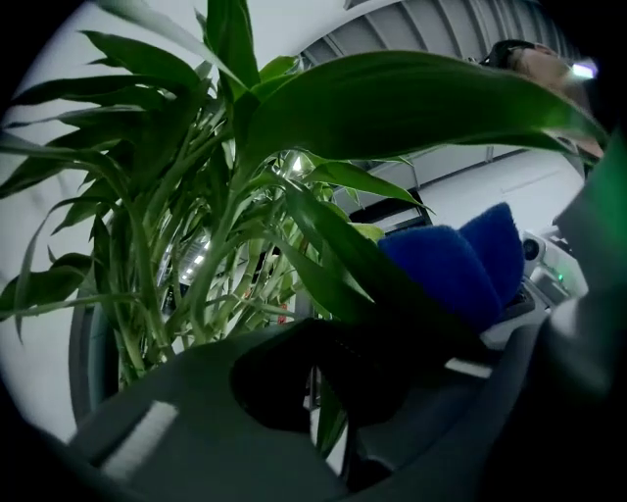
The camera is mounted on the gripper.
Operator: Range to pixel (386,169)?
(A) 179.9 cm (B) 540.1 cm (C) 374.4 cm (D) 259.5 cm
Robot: (A)
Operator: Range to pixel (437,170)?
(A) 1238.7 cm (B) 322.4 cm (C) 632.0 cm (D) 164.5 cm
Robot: (D)
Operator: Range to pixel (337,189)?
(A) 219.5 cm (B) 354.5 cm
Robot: (A)
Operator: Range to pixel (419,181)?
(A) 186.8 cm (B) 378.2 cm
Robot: (A)
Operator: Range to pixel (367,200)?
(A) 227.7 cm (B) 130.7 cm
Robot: (A)
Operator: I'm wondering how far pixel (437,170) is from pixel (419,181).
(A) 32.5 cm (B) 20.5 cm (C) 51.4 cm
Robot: (A)
